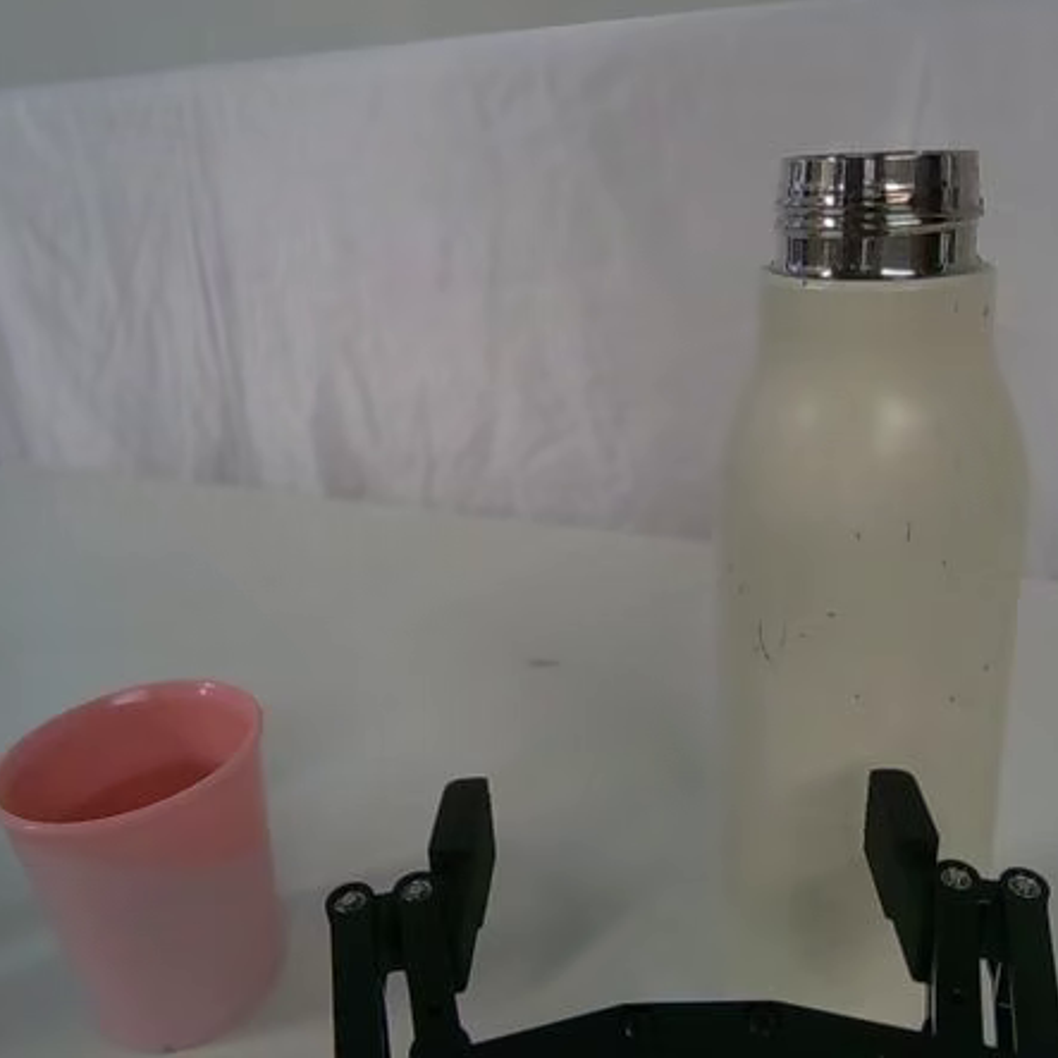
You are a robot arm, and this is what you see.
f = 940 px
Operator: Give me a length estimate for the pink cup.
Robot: Approx. 10.1 centimeters
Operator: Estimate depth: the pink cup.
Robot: Approx. 24.9 centimeters
